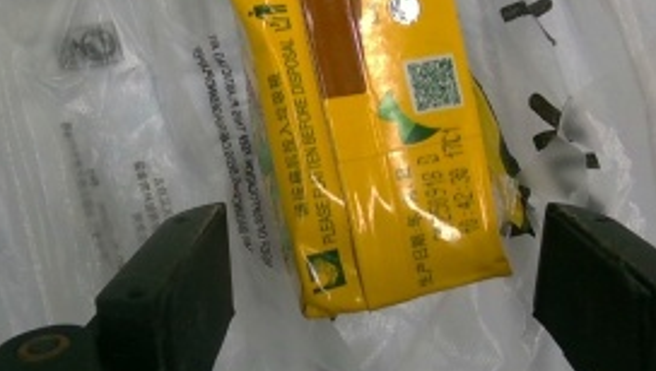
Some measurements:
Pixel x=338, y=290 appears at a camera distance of 0.09 m.
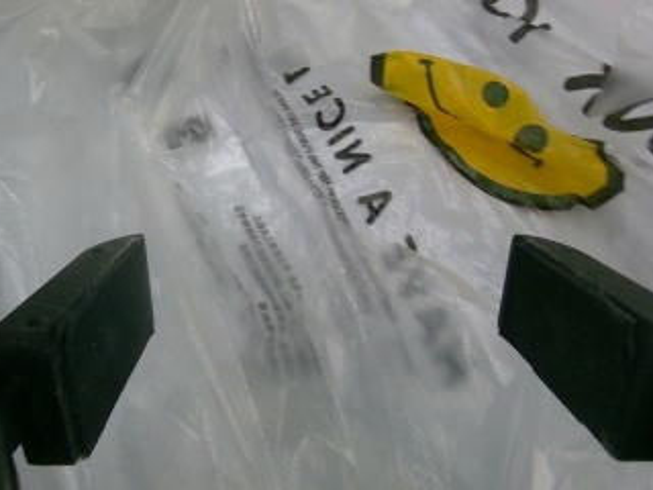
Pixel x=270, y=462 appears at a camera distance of 0.14 m.
